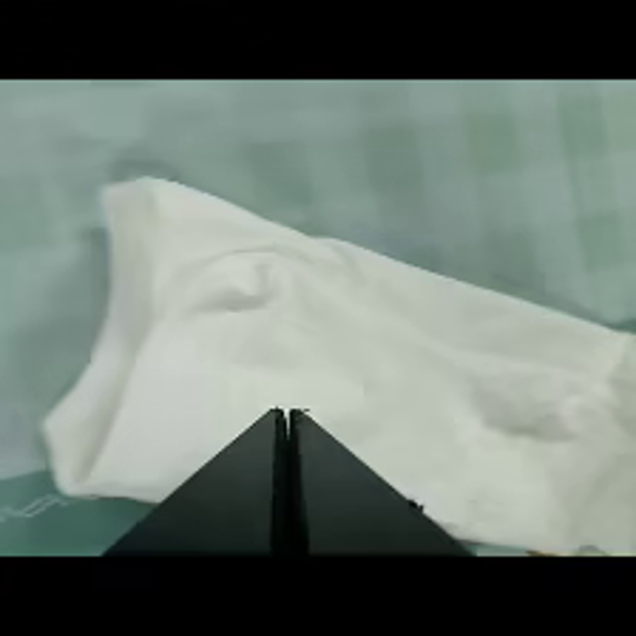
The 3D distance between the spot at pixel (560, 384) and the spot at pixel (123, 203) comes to 31.4 cm.
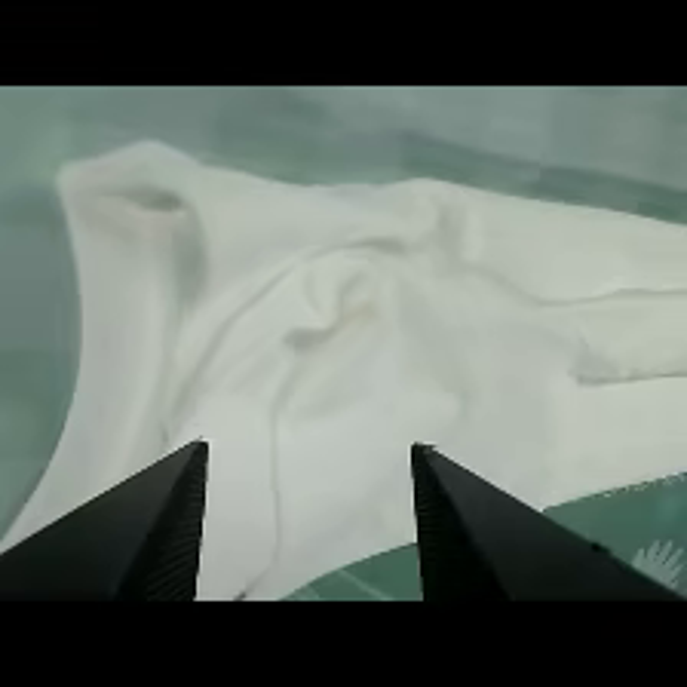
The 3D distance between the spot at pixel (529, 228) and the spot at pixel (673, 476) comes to 26.6 cm.
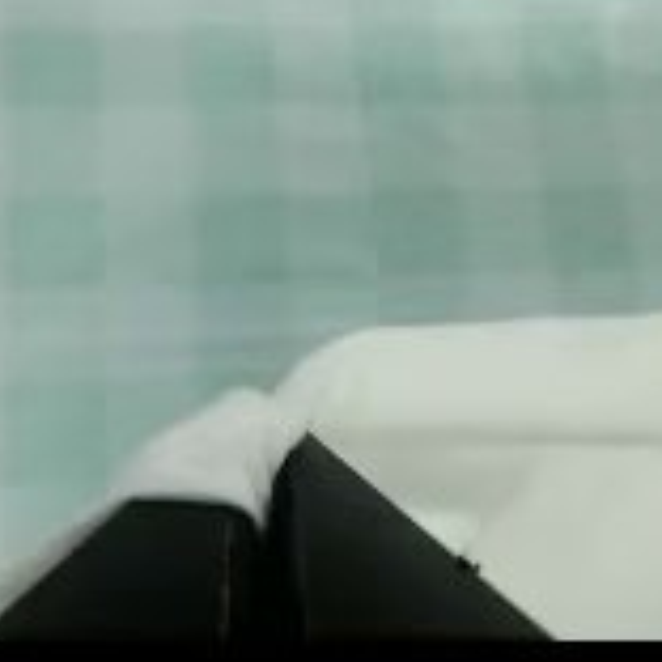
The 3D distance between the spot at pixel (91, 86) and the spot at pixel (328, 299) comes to 13.7 cm.
